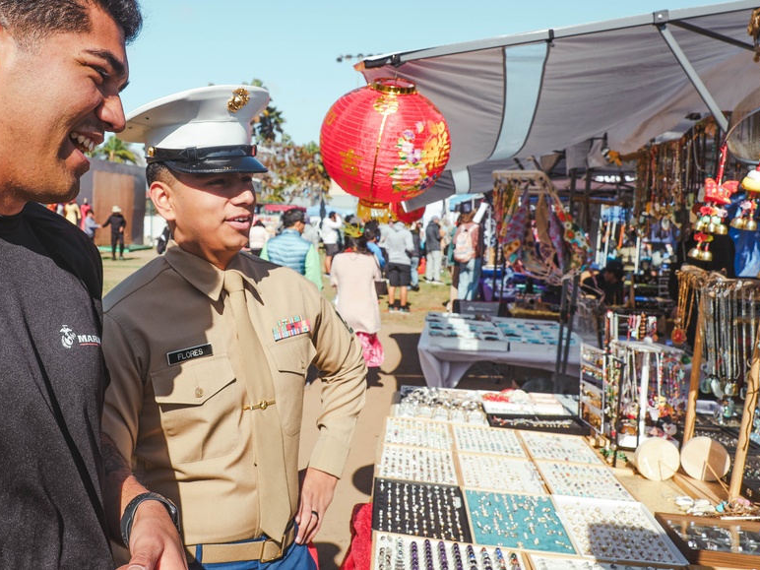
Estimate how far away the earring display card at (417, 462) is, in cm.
299.4
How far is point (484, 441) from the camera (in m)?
3.328
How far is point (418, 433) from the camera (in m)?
3.412
